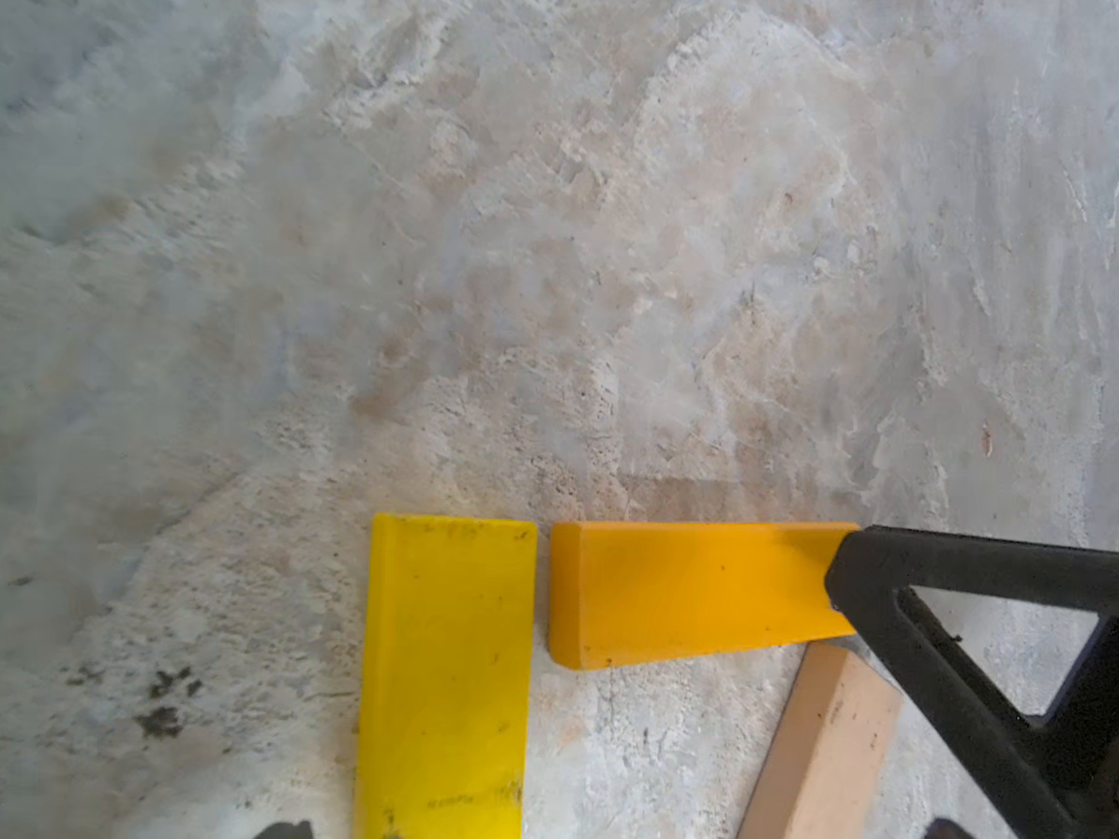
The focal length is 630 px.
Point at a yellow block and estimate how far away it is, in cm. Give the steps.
Position in the image: (453, 572)
Opposite edges: (358, 766), (522, 776)
Apparent size = sqrt((522 - 358)**2 + (776 - 766)**2) = 164 px
Real size ~ 2.9 cm
Distance = focal length * real size / apparent size = 630 * 2.9 / 164 = 11.1 cm
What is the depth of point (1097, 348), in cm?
28.0
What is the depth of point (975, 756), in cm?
12.0
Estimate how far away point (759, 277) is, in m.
0.17
